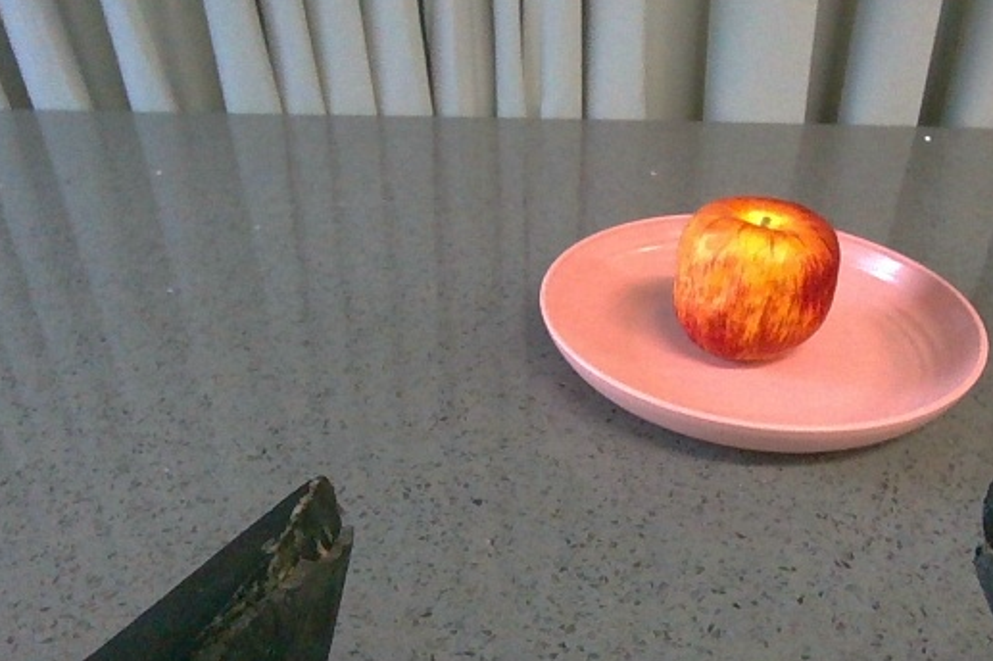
### From the camera's view, which way, left or right, would the gripper need to slide to meet the apple?
right

### Going to the apple and then back again, does the gripper move leftward first, in the camera's view?
no

